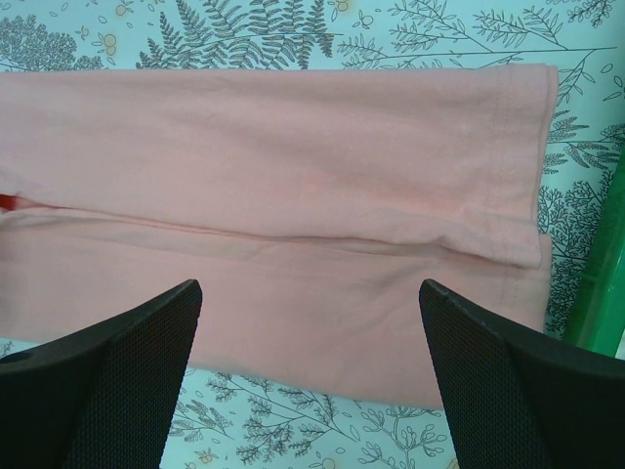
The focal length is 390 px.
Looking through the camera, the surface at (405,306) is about 247 mm away.
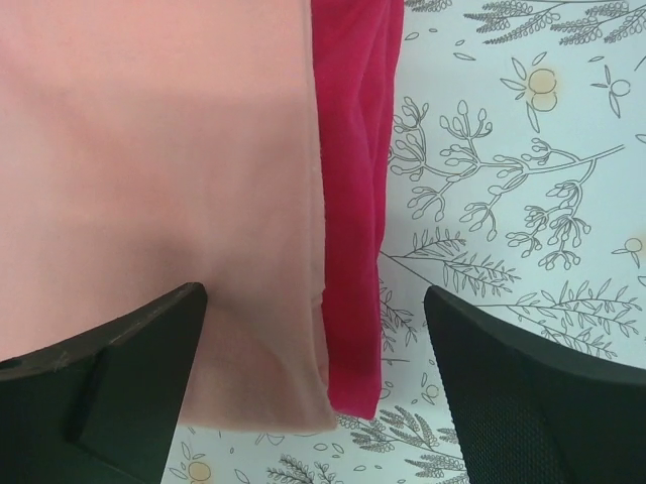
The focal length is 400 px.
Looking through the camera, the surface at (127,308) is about 163 mm away.
